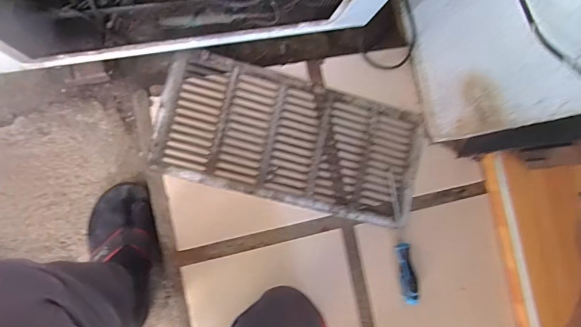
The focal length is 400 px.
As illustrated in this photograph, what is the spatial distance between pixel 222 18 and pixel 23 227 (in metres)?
0.49

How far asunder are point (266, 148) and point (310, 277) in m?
0.25

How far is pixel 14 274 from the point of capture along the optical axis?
274mm

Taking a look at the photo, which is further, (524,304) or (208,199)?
(524,304)

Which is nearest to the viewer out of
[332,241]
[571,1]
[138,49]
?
[571,1]

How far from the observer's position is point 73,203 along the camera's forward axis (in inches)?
27.71

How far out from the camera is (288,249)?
730 millimetres

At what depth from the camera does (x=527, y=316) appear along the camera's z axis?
78.6cm

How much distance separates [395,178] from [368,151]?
0.239ft

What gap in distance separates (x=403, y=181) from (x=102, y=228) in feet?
1.82

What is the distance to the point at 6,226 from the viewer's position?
68.1cm

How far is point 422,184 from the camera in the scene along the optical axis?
0.79 m

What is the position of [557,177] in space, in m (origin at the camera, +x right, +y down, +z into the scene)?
(0.482, 0.025, 0.720)

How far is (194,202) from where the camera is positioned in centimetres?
70.5

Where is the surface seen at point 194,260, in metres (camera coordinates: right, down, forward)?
(-0.167, 0.170, 0.698)

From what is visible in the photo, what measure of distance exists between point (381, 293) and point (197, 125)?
473mm

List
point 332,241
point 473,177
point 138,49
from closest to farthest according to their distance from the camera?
point 138,49, point 332,241, point 473,177

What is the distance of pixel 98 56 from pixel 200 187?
270mm

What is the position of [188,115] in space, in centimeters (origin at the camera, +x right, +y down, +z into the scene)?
(-18.1, -8.6, 71.0)

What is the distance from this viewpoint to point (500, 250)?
0.82 m

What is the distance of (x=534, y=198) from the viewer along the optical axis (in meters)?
0.78

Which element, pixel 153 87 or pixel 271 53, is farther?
pixel 271 53

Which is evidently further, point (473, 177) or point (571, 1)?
point (473, 177)
